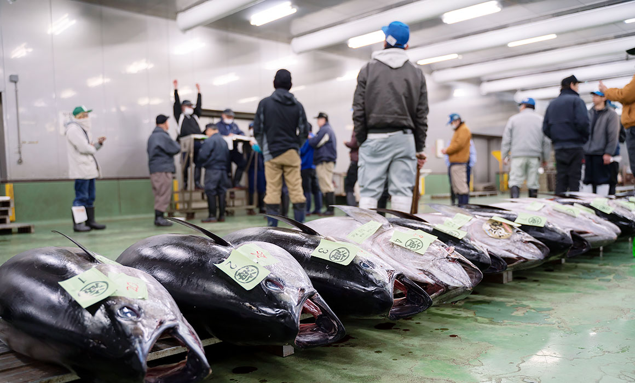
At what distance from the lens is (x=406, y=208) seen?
13.2ft

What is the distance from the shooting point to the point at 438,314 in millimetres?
2387

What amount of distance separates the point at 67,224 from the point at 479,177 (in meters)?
17.4

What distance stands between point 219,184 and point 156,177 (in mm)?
1090

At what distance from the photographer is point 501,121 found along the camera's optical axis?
20703 mm

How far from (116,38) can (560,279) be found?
9.81 meters

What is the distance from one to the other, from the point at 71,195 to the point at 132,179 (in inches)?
51.2

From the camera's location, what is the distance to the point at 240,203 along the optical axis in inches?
426

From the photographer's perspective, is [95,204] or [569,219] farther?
[95,204]

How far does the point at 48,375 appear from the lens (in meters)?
1.28

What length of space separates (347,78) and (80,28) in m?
7.76

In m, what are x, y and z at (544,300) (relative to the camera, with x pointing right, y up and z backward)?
(1.25, -0.60, -2.59)

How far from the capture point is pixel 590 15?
35.2 feet

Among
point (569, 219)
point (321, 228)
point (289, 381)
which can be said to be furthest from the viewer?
point (569, 219)

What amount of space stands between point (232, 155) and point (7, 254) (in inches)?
227

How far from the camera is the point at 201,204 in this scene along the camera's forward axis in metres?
9.72

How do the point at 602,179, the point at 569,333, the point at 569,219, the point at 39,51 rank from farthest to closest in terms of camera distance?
the point at 39,51
the point at 602,179
the point at 569,219
the point at 569,333

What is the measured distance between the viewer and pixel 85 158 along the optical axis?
673 cm

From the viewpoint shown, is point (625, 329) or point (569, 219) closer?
point (625, 329)

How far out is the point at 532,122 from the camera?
7.08 metres

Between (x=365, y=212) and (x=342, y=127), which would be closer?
(x=365, y=212)

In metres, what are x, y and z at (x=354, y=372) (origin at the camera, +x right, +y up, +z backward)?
(0.13, -0.64, -1.67)

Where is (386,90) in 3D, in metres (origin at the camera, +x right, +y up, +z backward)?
(0.58, 0.85, -3.96)
